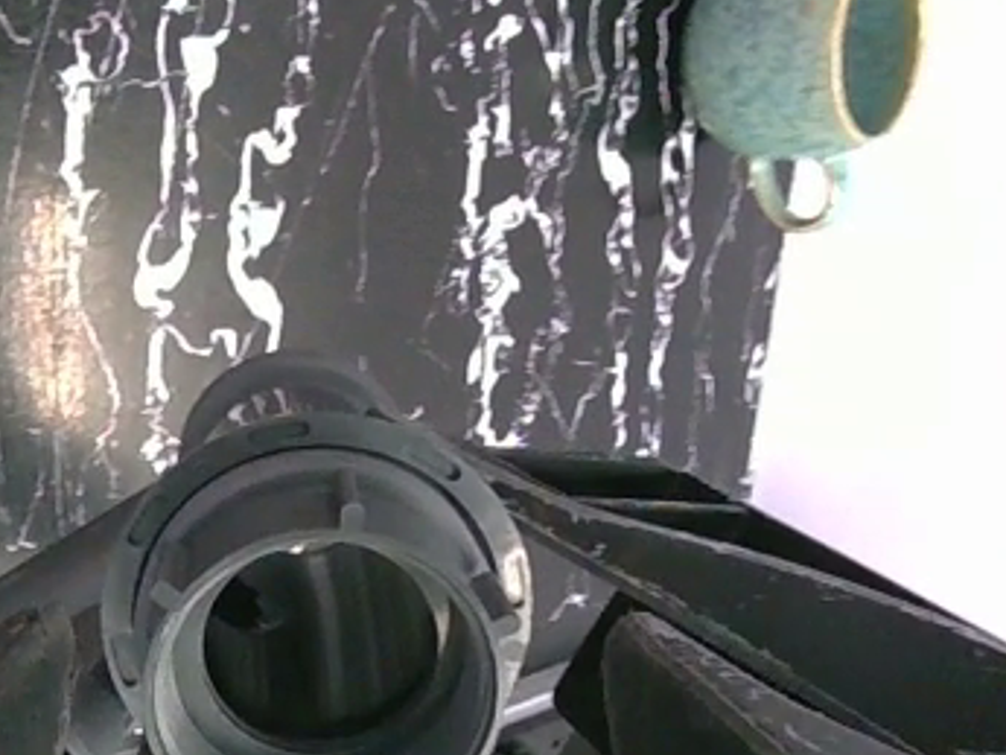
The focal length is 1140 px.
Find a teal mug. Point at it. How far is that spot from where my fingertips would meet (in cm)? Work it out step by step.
Where the fingertips would meet: at (333, 630), depth ≈ 14.9 cm
Teal mug: at (812, 42), depth ≈ 50.6 cm
Ahead = object depth − fingertip depth = 50.6 − 14.9 = 35.7 cm
Right of the fingertips ≈ 21.0 cm
Down from the fingertips ≈ -21.7 cm
Straight-line distance = √(ahead² + right² + down²) = √(35.7² + 21.0² + (-21.7)²) = 46.8 cm
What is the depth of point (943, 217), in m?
0.656
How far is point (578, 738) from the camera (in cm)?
25.3
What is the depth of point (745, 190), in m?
0.637
